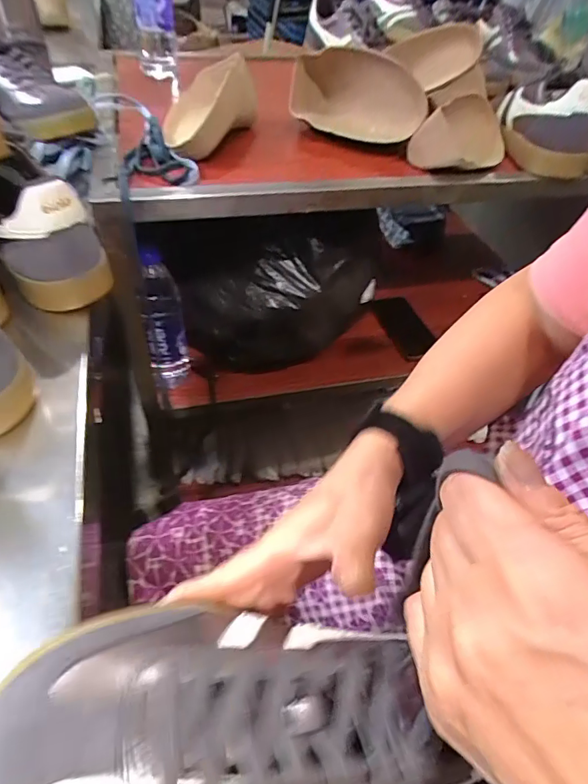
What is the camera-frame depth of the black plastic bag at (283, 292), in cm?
73.2
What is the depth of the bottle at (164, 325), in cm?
66.9
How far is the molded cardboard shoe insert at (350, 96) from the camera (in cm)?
63.9
